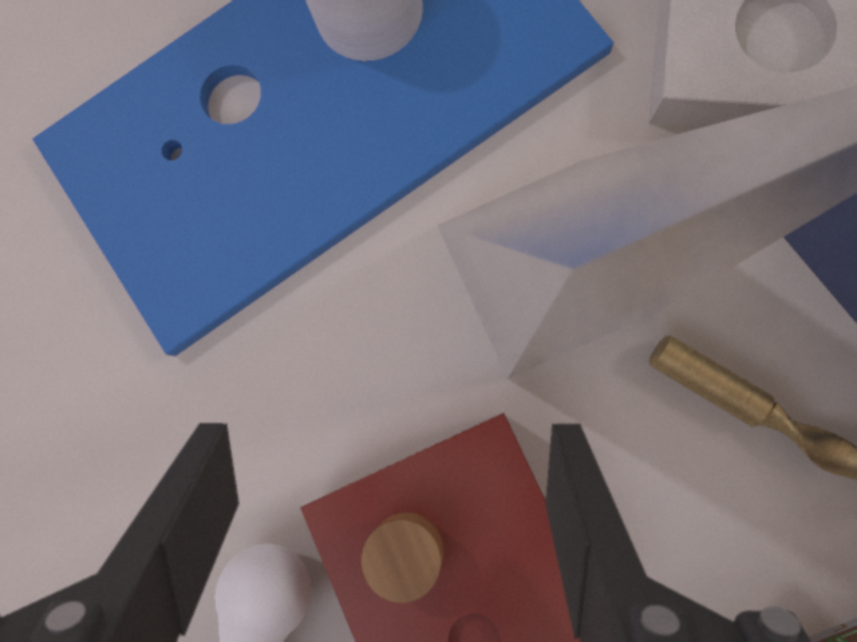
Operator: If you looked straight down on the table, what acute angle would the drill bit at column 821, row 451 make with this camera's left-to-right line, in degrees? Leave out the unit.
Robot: 33
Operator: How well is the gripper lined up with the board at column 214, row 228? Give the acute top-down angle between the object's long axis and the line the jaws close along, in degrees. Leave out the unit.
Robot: 35
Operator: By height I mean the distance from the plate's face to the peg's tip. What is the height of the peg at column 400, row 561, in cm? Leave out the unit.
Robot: 1.6
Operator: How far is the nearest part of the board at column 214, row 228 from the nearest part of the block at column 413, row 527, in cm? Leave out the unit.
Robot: 7.4
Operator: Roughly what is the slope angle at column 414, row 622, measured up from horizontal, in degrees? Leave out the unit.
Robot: 0
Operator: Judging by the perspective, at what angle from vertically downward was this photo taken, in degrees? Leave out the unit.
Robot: 9
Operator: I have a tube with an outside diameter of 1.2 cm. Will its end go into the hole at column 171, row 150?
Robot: no
